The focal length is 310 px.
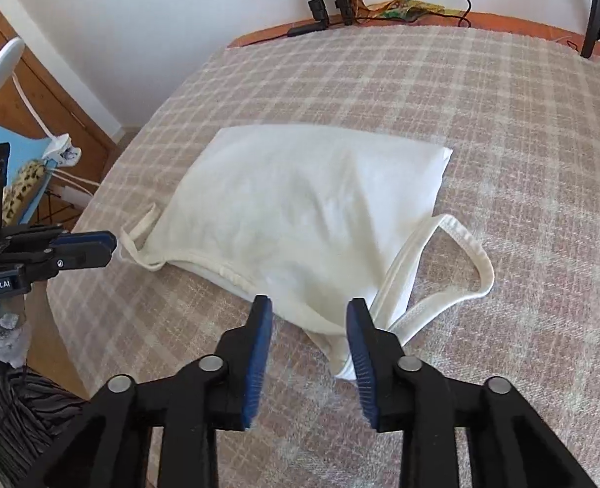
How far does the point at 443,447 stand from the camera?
4.8 cm

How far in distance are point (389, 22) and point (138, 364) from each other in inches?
20.14

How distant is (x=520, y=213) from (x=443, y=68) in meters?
0.18

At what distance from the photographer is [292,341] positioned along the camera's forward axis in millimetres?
180

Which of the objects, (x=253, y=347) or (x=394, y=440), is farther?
(x=394, y=440)

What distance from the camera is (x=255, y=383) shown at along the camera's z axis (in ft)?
0.25

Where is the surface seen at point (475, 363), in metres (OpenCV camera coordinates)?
(0.092, 0.064, 0.133)

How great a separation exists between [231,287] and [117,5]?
96.2 cm

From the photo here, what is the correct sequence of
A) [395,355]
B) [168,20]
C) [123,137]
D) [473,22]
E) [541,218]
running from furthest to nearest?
1. [123,137]
2. [168,20]
3. [473,22]
4. [541,218]
5. [395,355]

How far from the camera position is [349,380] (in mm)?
155

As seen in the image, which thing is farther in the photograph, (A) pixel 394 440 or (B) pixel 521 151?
(B) pixel 521 151

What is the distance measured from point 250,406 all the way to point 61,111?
1.76 meters

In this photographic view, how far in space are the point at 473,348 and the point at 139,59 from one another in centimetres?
115.4

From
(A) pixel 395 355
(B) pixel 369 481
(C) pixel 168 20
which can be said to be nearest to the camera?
(A) pixel 395 355

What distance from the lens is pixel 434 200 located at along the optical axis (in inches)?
6.96

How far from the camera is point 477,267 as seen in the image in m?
0.16

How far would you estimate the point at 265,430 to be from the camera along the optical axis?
0.16m

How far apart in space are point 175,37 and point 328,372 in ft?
2.88

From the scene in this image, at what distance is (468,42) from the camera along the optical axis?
0.26 meters

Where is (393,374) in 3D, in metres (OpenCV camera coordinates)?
(0.025, 0.036, 0.075)

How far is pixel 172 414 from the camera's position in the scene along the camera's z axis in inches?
2.30

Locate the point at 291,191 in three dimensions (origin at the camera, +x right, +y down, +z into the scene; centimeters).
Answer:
(-0.6, -3.7, 21.0)

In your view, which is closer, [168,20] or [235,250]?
[235,250]
